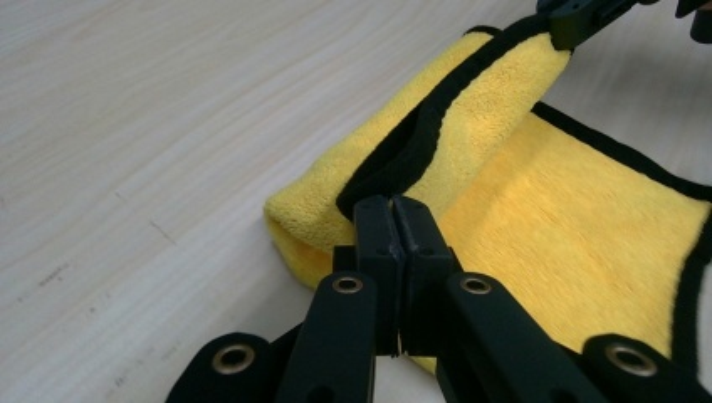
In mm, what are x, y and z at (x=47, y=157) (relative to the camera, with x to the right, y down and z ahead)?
(-165, -24, 193)

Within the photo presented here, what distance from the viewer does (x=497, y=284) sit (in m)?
0.070

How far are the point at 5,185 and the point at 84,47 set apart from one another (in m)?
0.111

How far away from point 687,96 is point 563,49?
163 mm

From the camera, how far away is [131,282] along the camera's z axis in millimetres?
162

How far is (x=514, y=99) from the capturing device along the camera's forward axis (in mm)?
181

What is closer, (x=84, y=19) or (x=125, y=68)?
(x=125, y=68)

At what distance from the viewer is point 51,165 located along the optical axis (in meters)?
0.190

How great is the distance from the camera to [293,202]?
0.477 ft

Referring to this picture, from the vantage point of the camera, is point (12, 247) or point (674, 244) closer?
point (12, 247)

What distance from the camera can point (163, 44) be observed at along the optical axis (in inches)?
9.81

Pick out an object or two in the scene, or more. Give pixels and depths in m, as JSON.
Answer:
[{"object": "towel", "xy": [536, 209], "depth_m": 0.202}]

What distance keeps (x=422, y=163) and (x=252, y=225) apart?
3.79 inches

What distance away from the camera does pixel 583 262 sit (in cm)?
18.7

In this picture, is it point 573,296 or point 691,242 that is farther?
point 691,242

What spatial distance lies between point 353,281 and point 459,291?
20 millimetres

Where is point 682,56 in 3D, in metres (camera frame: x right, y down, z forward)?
(0.270, -0.120, 0.300)

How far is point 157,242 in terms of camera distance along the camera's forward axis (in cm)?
17.3
